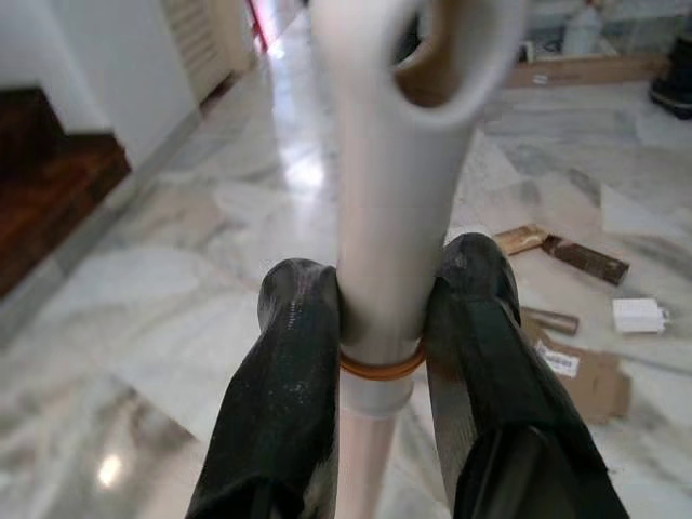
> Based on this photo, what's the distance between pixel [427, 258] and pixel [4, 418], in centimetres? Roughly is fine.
Approximately 126 centimetres.
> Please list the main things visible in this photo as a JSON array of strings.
["white tube with an opening near its top", "orange-brown band", "two black gripper fingers", "marble-patterned floor", "dark wooden steps", "white wall", "flattened piece of cardboard", "small white block-shaped object", "brown stick-shaped objects"]
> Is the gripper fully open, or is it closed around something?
Closed around an object
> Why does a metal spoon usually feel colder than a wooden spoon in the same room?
Metal conducts heat away from the hand more quickly than wood does.
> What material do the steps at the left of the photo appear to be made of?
Dark, reddish-brown wood
